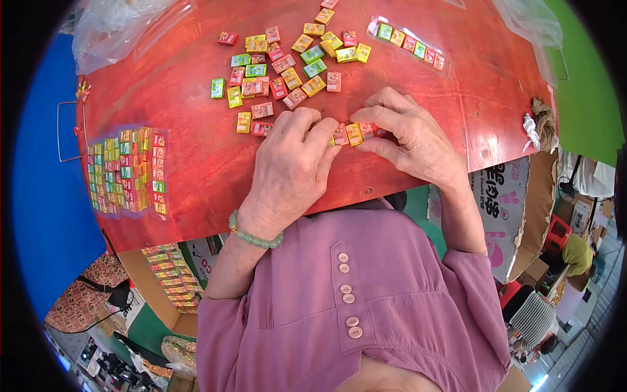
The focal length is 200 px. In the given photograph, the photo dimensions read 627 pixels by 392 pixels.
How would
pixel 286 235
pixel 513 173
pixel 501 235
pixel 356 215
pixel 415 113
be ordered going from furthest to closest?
pixel 501 235, pixel 513 173, pixel 356 215, pixel 286 235, pixel 415 113

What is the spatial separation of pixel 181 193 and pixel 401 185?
1.033ft

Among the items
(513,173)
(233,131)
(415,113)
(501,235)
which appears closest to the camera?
(415,113)

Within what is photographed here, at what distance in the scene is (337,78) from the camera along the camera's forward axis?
211mm

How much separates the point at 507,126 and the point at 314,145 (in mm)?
384

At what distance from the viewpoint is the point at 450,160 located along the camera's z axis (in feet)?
0.607

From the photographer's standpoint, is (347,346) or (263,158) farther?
(263,158)

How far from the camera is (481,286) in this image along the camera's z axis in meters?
0.186

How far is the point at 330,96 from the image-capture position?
225 millimetres

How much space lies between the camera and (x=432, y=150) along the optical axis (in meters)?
0.181

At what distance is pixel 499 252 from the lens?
512 millimetres

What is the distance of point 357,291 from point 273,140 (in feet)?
0.597

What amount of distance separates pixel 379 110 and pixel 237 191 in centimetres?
19.7

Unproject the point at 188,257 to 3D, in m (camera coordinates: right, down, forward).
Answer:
(-0.353, 0.166, 0.426)

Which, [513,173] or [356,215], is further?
[513,173]

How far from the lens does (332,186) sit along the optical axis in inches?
10.17

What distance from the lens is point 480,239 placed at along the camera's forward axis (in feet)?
0.787

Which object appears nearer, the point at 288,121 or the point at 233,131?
the point at 288,121

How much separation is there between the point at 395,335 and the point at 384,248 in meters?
0.114

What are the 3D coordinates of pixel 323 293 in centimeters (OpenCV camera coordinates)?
(0.1, 10.6, 19.7)

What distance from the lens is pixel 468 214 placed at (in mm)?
223

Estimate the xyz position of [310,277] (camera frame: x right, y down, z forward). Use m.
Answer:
(-0.013, 0.092, 0.208)

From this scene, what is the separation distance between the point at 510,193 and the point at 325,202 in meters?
0.629
